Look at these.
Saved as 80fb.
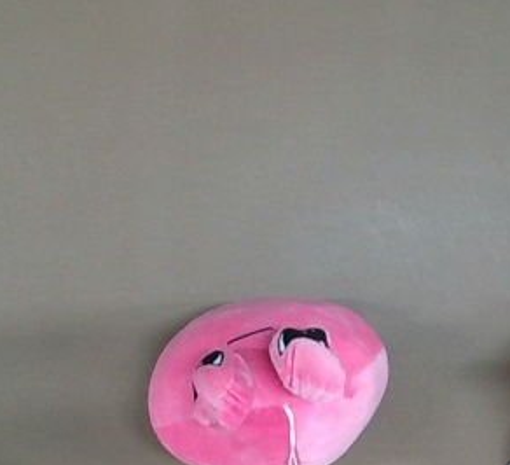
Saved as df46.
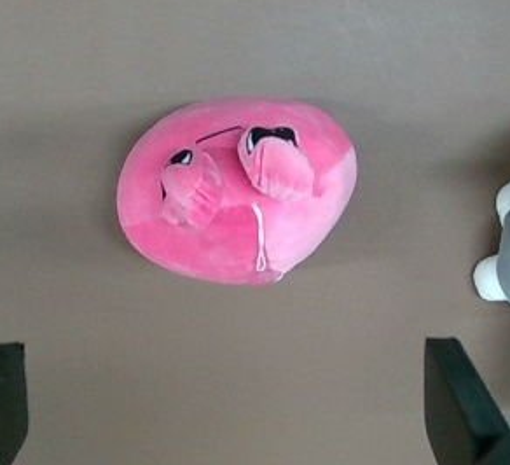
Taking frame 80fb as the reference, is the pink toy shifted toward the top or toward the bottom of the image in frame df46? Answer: Toward the top
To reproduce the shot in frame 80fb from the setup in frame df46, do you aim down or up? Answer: Up
